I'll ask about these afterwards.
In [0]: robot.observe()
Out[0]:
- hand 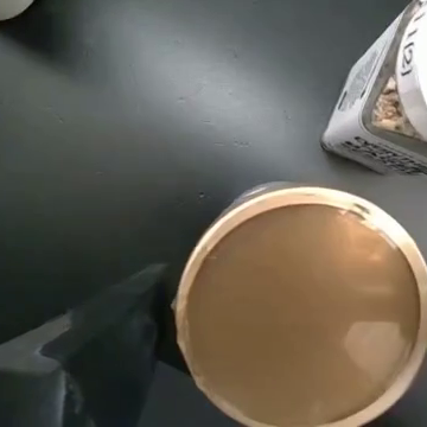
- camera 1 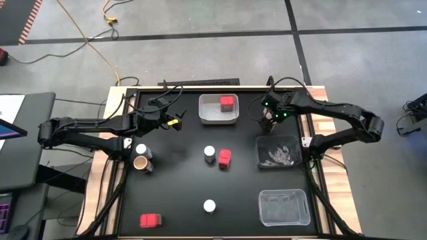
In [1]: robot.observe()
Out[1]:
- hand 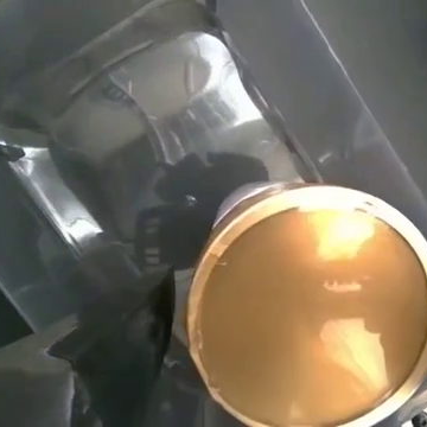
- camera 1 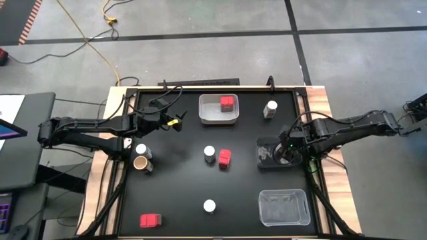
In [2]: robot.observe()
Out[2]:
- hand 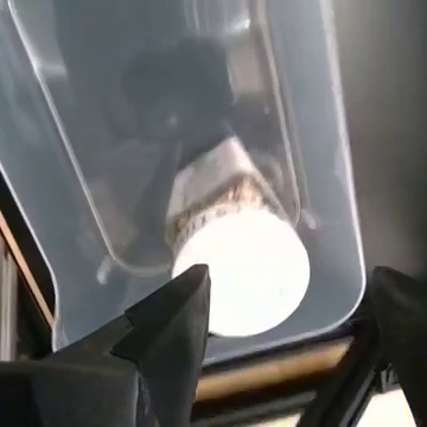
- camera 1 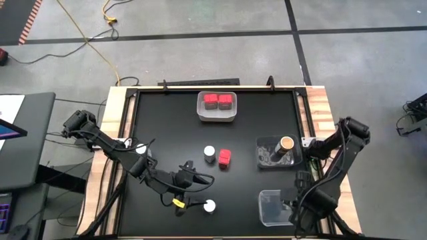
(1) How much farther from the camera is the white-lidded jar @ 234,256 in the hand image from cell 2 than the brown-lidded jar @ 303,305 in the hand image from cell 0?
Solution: 2.0 in
